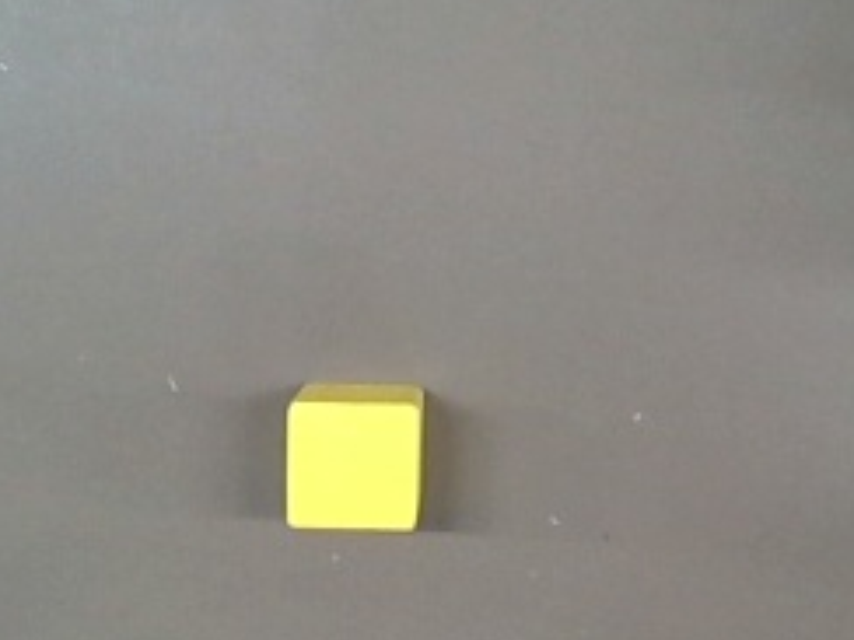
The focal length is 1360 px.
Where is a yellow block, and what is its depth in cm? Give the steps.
Pixel: (355, 435)
Edge pixels: (355, 386), (355, 529)
Apparent span = 529 - 386 = 143 px
True span ≈ 5.5 cm
Distance from the camera = focal length · true span / apparent span = 1360 · 5.5 / 143 = 52.3 cm
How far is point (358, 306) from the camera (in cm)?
55.6
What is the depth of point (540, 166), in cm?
54.6
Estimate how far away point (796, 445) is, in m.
0.561
